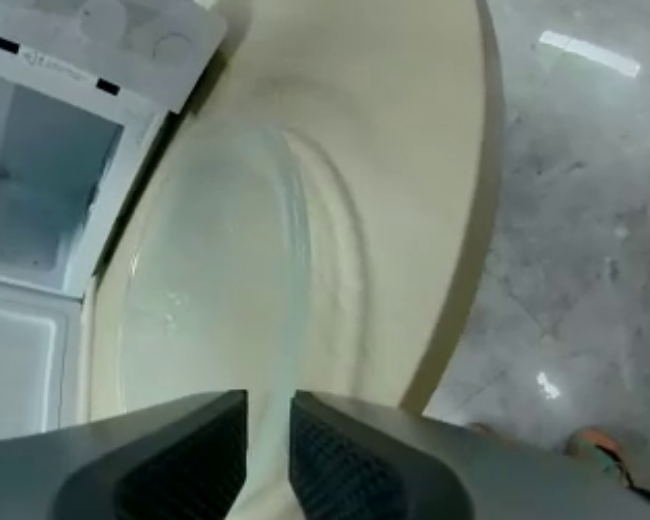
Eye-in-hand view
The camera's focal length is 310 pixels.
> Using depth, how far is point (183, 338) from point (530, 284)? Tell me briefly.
Looks like 32.0 in.
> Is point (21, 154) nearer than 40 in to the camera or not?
Yes.
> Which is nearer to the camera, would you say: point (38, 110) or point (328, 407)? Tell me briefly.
Pretty sure it's point (328, 407).
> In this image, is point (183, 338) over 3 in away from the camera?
Yes.
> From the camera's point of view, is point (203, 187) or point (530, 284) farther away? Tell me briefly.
My answer is point (530, 284).
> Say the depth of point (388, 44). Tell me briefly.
4.9 in, roughly.
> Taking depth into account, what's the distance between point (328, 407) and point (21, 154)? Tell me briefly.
Approximately 25.6 in.
